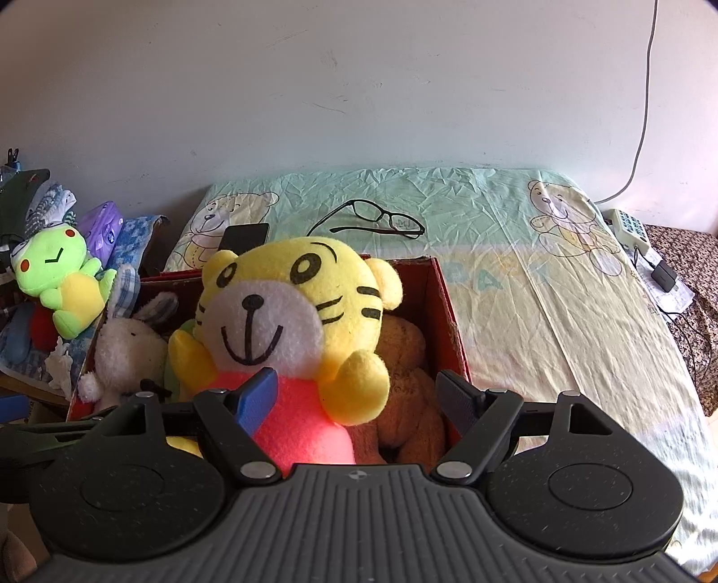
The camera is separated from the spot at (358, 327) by 0.175 m.
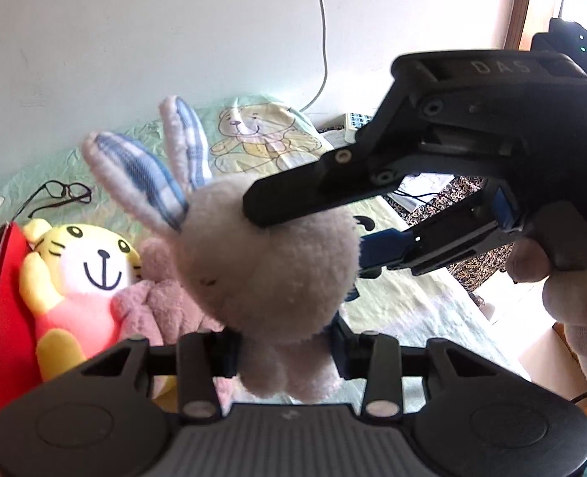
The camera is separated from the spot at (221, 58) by 0.536 m.
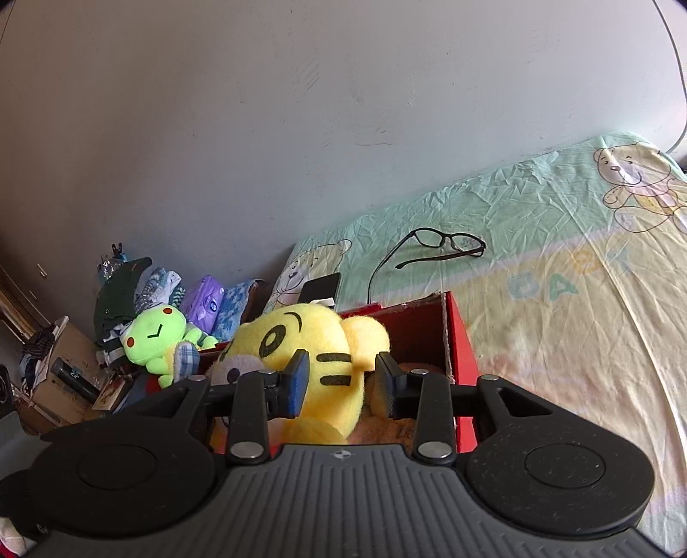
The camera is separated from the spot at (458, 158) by 0.523 m.
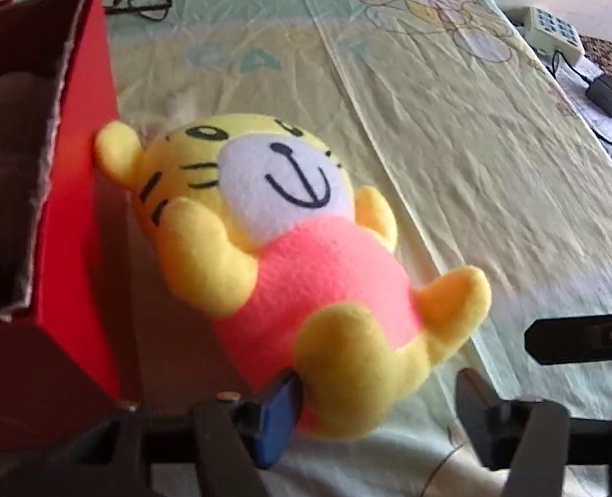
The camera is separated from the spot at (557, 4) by 0.694 m.
